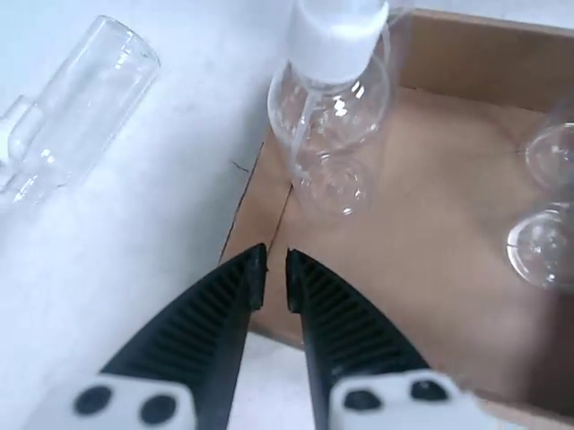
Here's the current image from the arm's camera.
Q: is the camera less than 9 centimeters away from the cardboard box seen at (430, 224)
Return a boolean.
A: false
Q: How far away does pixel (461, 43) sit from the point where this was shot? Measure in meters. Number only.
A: 0.18
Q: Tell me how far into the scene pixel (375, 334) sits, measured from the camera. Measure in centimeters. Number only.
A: 10
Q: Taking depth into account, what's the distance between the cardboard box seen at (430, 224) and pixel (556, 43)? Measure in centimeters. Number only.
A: 9
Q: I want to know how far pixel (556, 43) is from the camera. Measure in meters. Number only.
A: 0.16
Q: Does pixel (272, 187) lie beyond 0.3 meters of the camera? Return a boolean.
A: false
